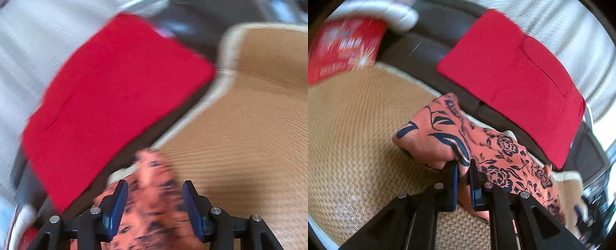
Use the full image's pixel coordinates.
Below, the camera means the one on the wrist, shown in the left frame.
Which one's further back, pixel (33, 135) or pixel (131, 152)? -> Pixel (33, 135).
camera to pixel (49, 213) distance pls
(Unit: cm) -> ~50.4 centimeters.
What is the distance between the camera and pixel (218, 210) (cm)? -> ~6.7 centimeters.
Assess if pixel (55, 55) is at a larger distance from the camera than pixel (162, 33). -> Yep.
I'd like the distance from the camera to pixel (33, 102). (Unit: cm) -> ~64.3 centimeters.
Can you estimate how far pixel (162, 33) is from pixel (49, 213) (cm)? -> ~98.9 centimeters.
